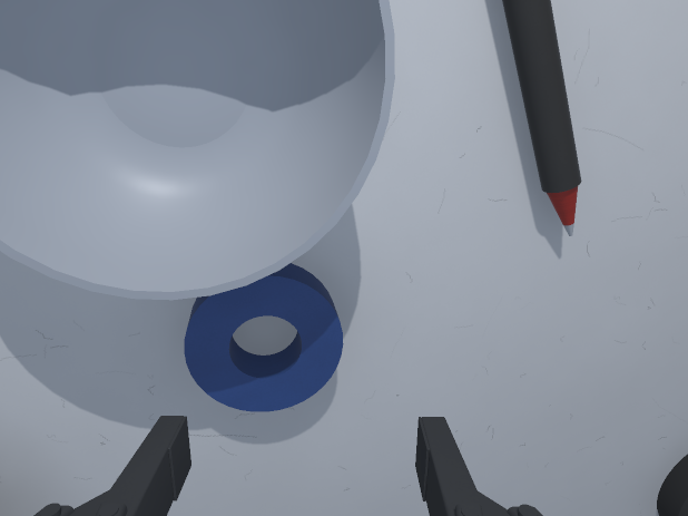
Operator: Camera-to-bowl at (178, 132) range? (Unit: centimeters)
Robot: Around 18.5 centimetres
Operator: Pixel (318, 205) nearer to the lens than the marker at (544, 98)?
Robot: Yep
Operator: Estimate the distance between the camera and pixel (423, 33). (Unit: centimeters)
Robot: Around 19.2 centimetres
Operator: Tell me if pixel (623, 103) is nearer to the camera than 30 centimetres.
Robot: Yep
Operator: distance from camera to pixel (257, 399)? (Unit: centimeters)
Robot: Around 21.9 centimetres
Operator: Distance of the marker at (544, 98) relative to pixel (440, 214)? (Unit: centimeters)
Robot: Around 6.5 centimetres
